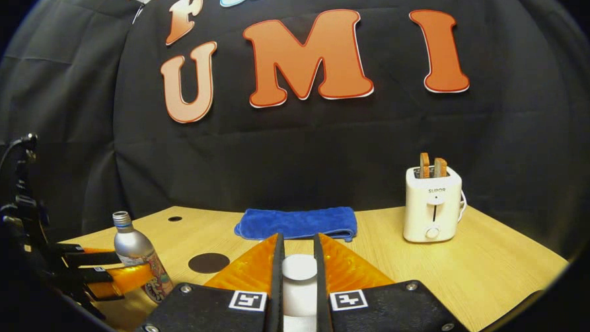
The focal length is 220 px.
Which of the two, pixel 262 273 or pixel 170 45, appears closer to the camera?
pixel 262 273

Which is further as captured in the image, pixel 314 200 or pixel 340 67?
pixel 314 200

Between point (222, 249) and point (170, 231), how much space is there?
232 millimetres

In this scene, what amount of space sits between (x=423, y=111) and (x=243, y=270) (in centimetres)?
58.2

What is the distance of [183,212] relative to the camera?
73.8 cm

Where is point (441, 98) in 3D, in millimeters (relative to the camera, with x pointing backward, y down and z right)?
(-450, -196, 407)

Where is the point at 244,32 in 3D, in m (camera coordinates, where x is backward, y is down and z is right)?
(-0.538, -0.481, -0.166)

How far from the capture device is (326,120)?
0.559m

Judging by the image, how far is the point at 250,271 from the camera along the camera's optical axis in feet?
0.333

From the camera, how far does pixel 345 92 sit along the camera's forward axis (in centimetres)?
52.1

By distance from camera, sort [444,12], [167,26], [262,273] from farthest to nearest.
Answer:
[167,26] > [444,12] > [262,273]

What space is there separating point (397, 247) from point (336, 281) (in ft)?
1.320

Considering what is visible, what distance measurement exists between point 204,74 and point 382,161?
65.0 centimetres

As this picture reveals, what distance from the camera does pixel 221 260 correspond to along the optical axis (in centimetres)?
42.6

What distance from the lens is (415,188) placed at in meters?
0.375

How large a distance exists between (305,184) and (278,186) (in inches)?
3.41

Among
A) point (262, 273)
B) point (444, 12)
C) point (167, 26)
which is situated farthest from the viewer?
point (167, 26)

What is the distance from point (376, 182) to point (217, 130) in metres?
0.526

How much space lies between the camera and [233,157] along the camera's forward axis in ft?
2.166

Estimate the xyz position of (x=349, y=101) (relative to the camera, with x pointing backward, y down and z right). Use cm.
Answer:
(-52.7, -19.3, 14.8)

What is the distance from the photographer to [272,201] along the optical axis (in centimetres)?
67.6

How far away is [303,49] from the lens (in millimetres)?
511
